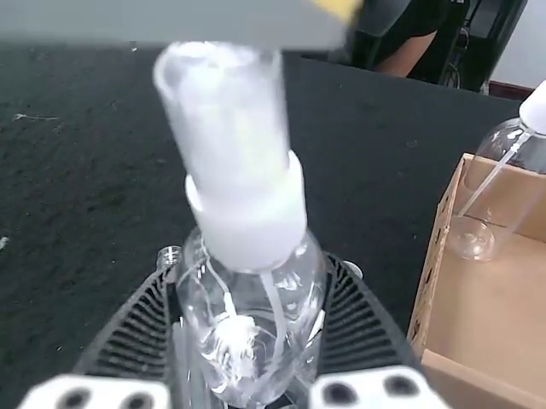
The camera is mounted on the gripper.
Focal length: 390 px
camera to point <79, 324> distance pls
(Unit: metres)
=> Approximately 0.226 metres.
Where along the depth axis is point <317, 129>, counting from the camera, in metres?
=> Roughly 0.320 metres.
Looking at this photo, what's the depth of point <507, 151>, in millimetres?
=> Roughly 199 millimetres from the viewpoint.
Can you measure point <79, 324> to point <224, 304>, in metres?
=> It comes to 0.160 metres.
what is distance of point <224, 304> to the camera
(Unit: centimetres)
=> 10.8 centimetres or so.
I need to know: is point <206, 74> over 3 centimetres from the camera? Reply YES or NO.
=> YES.
